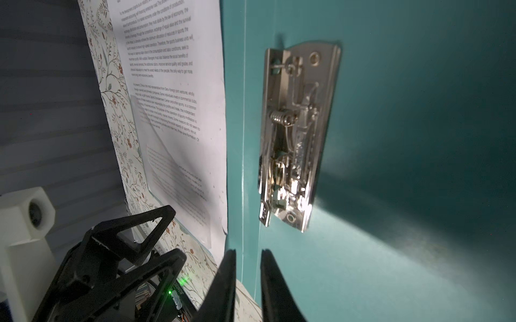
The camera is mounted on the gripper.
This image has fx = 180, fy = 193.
(1) gripper aperture needed for the silver metal clip? Answer in a sentence.
Solution: I'd say 0.034 meters.
(2) Report the longest visible dimension of the silver metal clip. Tell me briefly.
Solution: About 0.096 meters.
